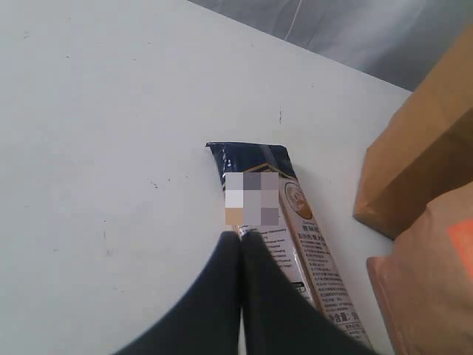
The pouch located at (431,281): how do the jaws need to move on all three axes to get there? Use mm. No need to be exact.
153 mm to the right, then 118 mm down, then 137 mm forward.
Find: distance between gripper tips and the bag located at (421,163). Use mm. No need to be exact.
281 mm.
Give the straight-line distance between the noodle packet located at (295,222) and the tool tip. Use mm. No need to be exact.
223 mm.
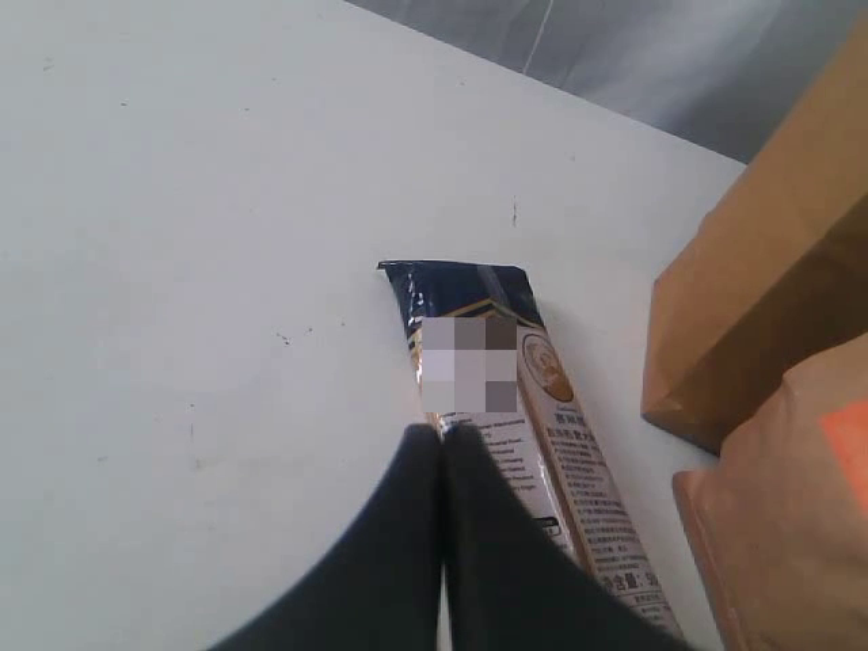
The pouch located at (794,530): how do the jaws need to move on all three axes to get there? Use mm. No need to be exact.
152 mm to the right, then 123 mm down, then 133 mm forward.
Find: distance between gripper tips and the noodle packet located at (522,408). Use mm. No need to be exact.
215 mm.
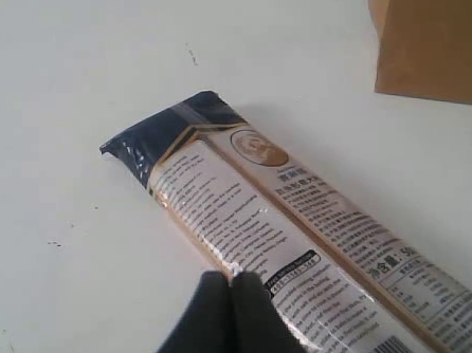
Find: distance between gripper tips and the noodle packet located at (310,247). Use mm. No need to be exact.
156 mm.
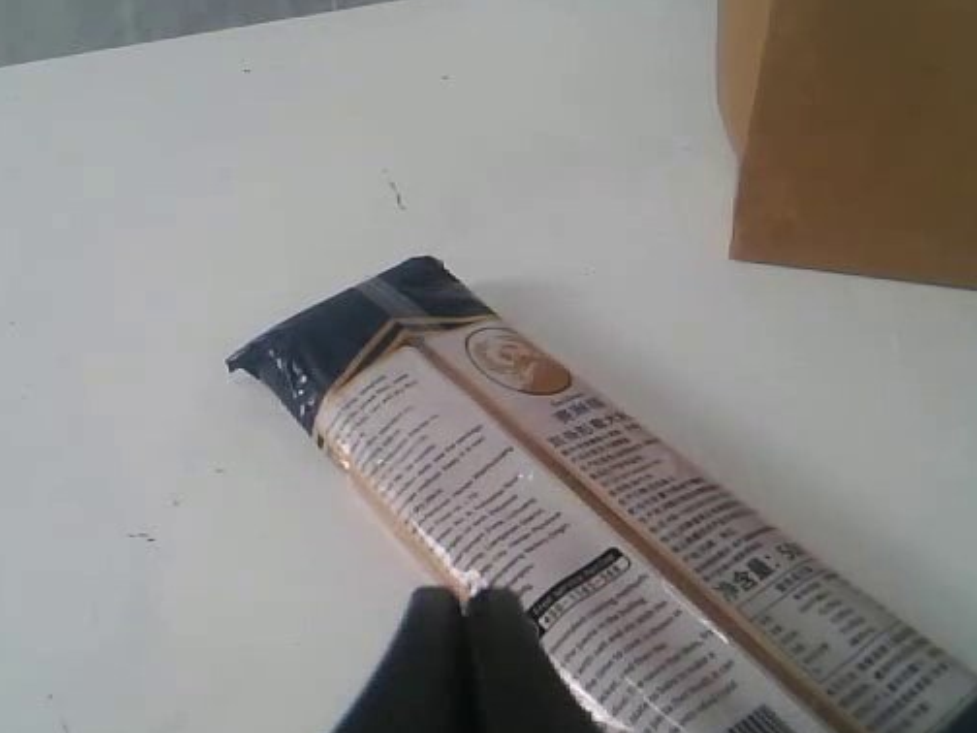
Find: distance between gripper tips and the noodle packet located at (611,543). Use mm. No need to be exact.
149 mm.
